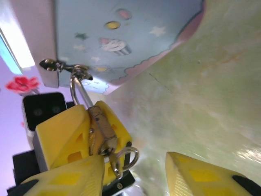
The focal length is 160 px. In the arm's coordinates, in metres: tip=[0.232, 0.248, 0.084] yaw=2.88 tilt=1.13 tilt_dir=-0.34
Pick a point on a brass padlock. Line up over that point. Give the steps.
Brass padlock: pixel (102, 126)
Spot straight below the gripper: (219, 129)
Gap right in the image ≈ -0.011 m
Gap up in the image ≈ 0.021 m
Image right, in the arm's axes = (cos(yaw), sin(yaw)) = (cos(2.88), sin(2.88)) = (-0.966, 0.259)
Image up, in the arm's axes = (-sin(yaw), cos(yaw)) = (-0.259, -0.966)
Move = gap right · image right + gap up · image up = -0.011 · (-0.966, 0.259) + 0.021 · (-0.259, -0.966) = (0.005, -0.023) m
Target = tip + move = (0.232, 0.248) + (0.005, -0.023) = (0.237, 0.225) m
Length of the move = √(0.005² + (-0.023)²) = 0.024 m
Already lined up (within 0.02 m)? 0.024 ≥ 0.02, so no
